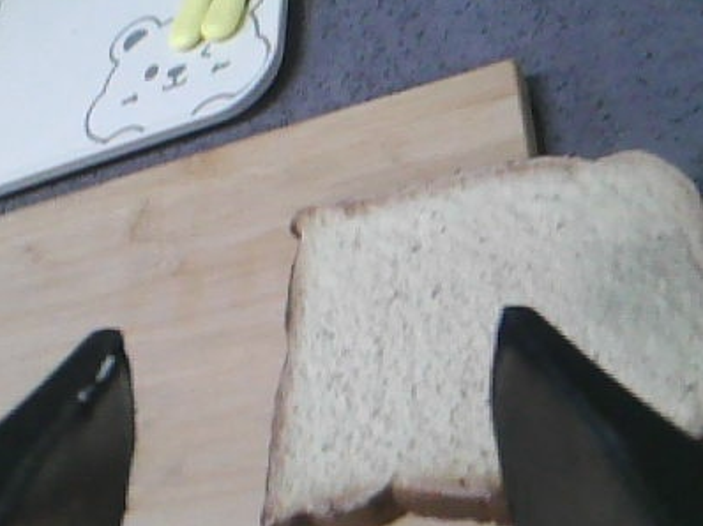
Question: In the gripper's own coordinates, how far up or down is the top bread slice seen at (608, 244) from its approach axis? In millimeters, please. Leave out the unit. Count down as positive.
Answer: 46

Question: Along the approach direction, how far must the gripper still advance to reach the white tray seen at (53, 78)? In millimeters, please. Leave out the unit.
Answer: 405

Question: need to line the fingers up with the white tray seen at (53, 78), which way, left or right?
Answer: left

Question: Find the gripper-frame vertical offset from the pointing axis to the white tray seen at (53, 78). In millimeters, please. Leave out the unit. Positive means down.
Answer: 75

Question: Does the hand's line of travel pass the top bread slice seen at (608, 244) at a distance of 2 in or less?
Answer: Nope.

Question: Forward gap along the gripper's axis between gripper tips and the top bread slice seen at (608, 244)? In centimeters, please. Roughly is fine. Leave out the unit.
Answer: 13

